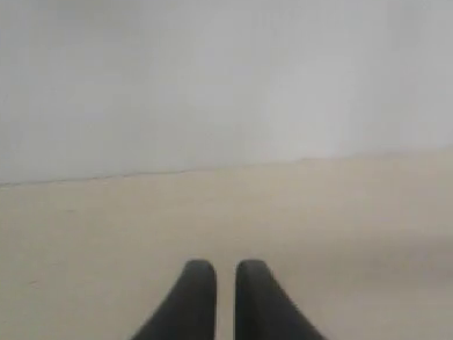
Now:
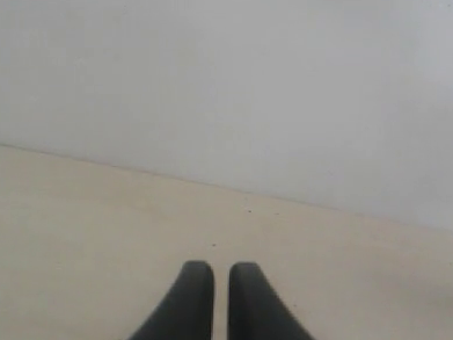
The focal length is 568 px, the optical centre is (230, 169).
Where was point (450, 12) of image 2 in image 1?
out of view
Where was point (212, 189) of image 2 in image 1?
[39, 201]
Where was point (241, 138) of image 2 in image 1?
[59, 142]
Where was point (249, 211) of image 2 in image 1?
[86, 223]
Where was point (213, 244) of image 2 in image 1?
[47, 291]
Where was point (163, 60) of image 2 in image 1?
out of view
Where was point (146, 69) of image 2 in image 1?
out of view
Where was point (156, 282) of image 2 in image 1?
out of view
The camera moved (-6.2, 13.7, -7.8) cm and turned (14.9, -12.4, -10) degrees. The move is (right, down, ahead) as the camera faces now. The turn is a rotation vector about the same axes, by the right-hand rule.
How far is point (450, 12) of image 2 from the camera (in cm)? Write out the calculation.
Same point in image 1: out of view, so can't triangulate
Estimated depth ≈ 57.6 cm
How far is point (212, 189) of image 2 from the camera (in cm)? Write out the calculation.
Same point in image 1: (39, 201)
Lens distortion: small
With the camera's turn undone = (39, 201) rotated by (-14.9, 12.4, 10) degrees = (148, 326)
Disparity in y = 326 - 189 = 137 px
Pixels from centre = 326 - 169 = 157 px
Depth = (focal length * move down - pixels from centre * move ahead) / disparity = (568 * 13.7 - 157 * (-7.8)) / 137 = (7781.6 - (-1224.6)) / 137 = 9006.2 / 137 = 65.7 cm
